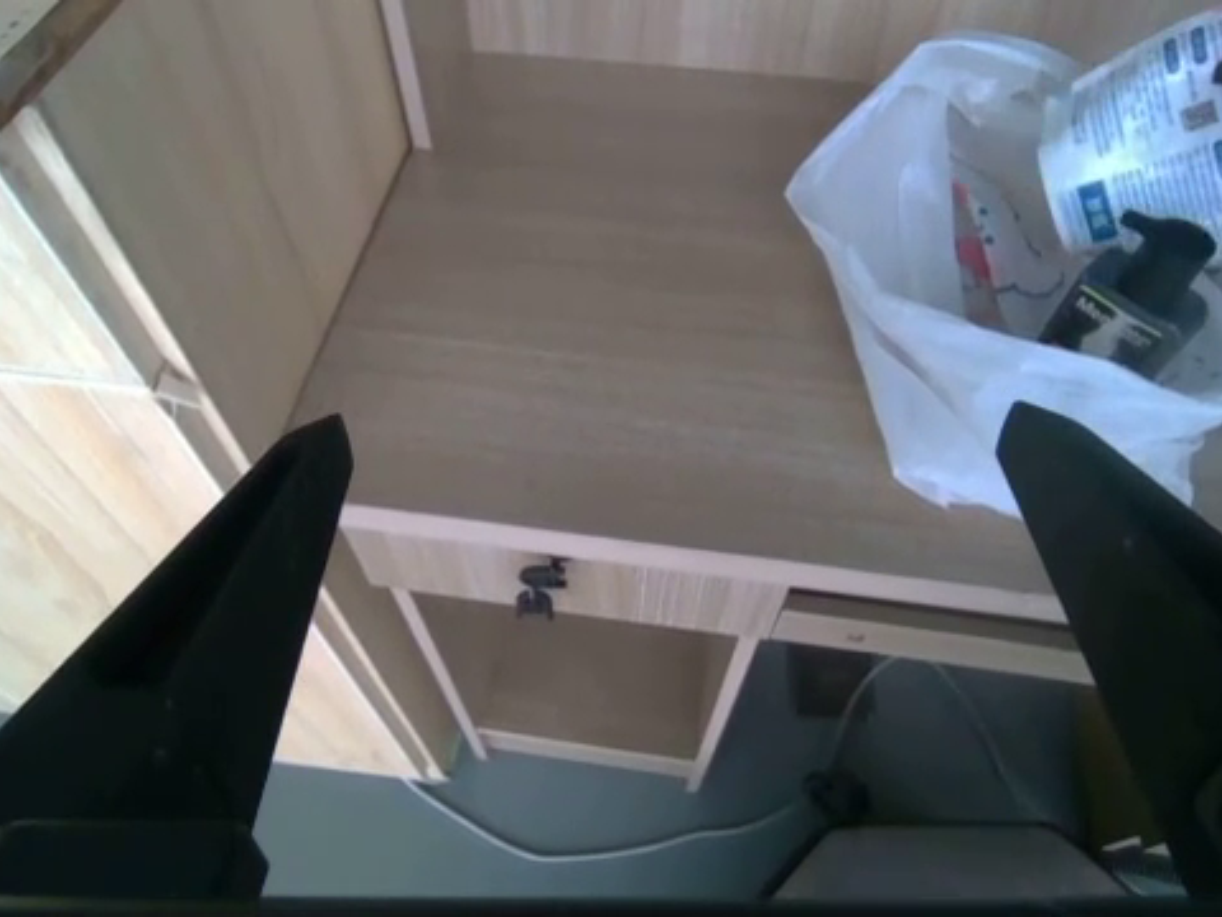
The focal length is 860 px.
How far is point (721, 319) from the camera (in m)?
0.557
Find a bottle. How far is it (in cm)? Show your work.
Position in the image: (1129, 319)
Opposite edges: (1093, 264), (1193, 334)
Size in pixels = √((1193 - 1093)² + (334 - 264)²) = 122 px
True size ≈ 6.0 cm
Distance = focal length × true size / size in pixels = 860 × 6.0 / 122 = 42.3 cm
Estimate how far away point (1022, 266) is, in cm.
57.3
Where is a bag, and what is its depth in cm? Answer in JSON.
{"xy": [953, 113], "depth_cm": 57.4}
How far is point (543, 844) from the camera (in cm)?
101.7
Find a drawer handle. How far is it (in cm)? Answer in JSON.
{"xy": [546, 574], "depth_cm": 50.2}
